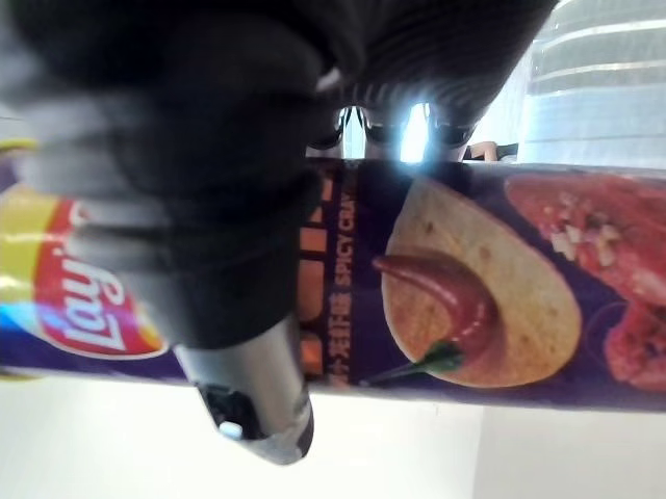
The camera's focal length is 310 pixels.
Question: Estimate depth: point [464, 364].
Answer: 8.2 cm

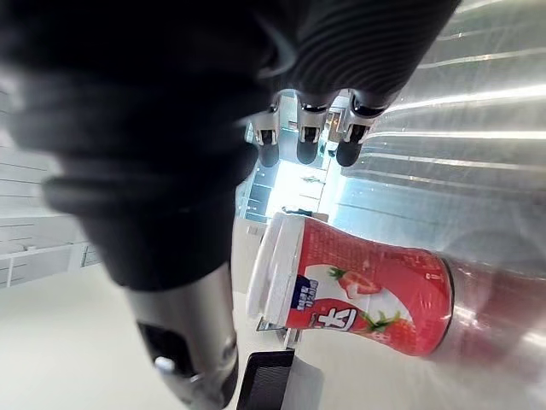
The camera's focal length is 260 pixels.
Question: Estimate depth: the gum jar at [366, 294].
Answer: 11.0 cm

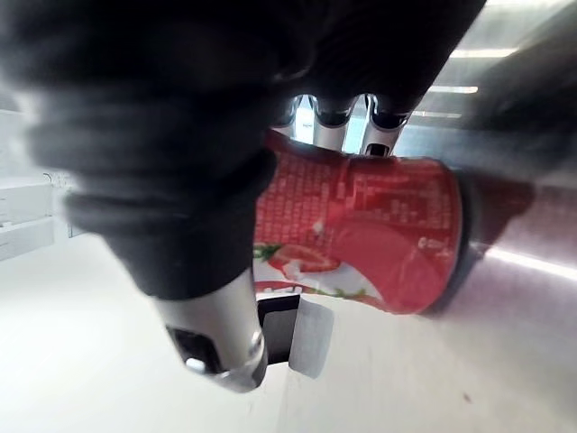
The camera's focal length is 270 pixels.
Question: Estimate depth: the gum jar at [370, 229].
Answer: 10.4 cm

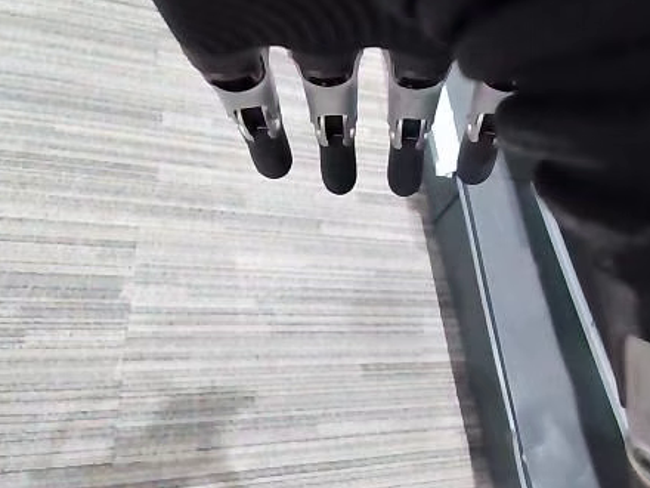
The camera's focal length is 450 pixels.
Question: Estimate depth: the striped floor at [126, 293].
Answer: 62.0 cm

